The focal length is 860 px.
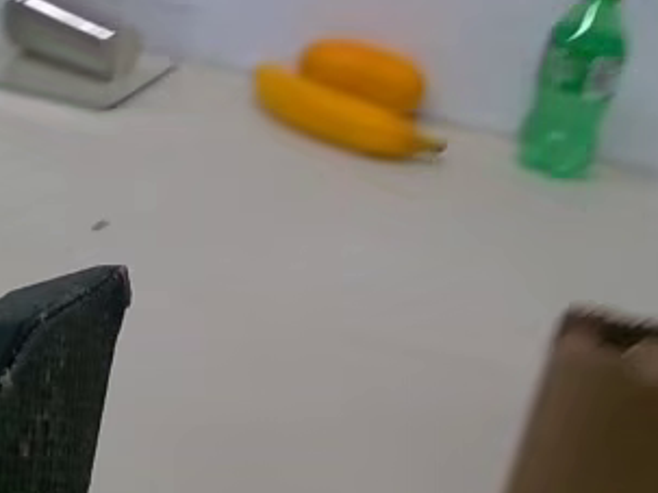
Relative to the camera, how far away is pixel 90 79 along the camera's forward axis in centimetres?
64.7

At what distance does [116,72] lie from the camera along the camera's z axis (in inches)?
25.46

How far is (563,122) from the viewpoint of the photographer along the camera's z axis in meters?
0.668

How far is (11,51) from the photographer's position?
0.665 metres

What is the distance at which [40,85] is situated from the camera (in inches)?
24.25

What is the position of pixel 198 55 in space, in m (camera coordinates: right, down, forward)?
(-0.116, -0.170, 0.759)

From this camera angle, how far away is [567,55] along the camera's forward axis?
648 mm

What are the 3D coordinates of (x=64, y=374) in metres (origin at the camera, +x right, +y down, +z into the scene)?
(-0.025, 0.012, 0.082)

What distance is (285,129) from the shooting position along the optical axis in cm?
65.6

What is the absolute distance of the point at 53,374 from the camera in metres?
0.080

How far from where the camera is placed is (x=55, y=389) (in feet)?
0.263
